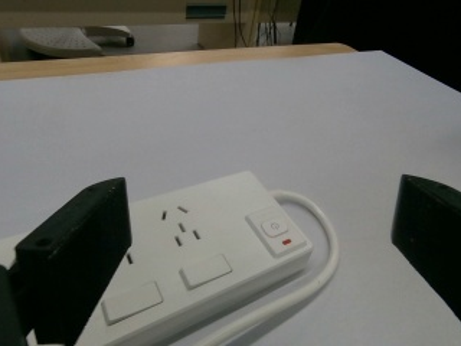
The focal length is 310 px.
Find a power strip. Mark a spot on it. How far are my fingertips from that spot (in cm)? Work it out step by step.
Where the fingertips would meet: pixel (254, 193), depth ~ 11.4 cm
Power strip: pixel (219, 244), depth ~ 20.3 cm
Ahead = object depth - fingertip depth = 20.3 - 11.4 = 8.9 cm
Right of the fingertips ~ -1.5 cm
Down from the fingertips ~ 3.9 cm
Total distance = sqrt(ahead**2 + right**2 + down**2) = sqrt(8.9**2 + (-1.5)**2 + 3.9**2) = 9.8 cm
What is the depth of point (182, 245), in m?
0.198
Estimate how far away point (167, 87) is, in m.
0.397
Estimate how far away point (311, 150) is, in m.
0.338
